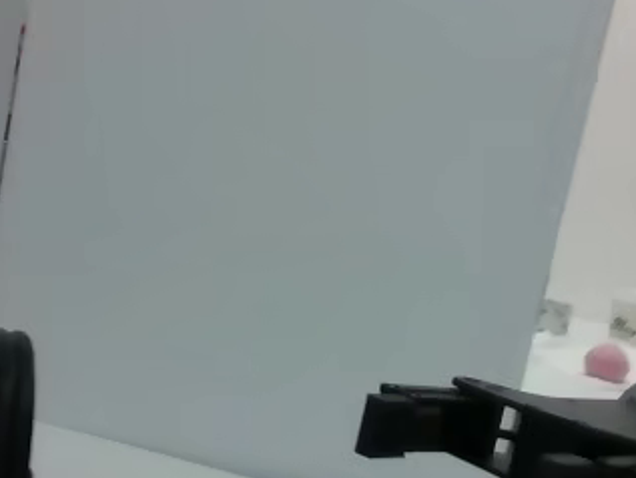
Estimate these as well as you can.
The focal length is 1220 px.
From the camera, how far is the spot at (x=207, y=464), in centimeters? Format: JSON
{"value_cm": 87.1}
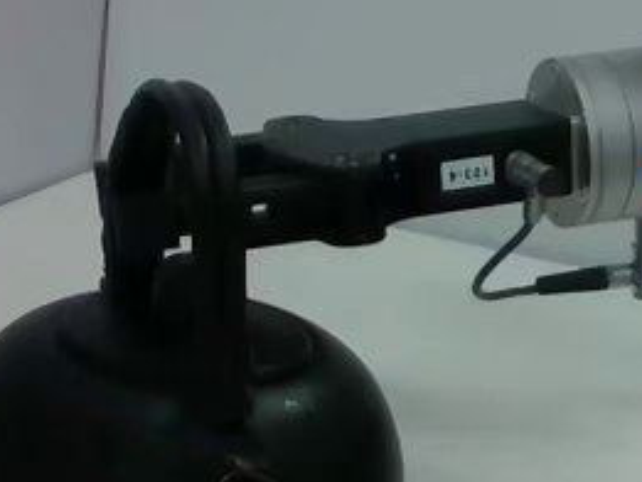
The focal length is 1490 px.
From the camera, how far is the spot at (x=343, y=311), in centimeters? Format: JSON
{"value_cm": 72.0}
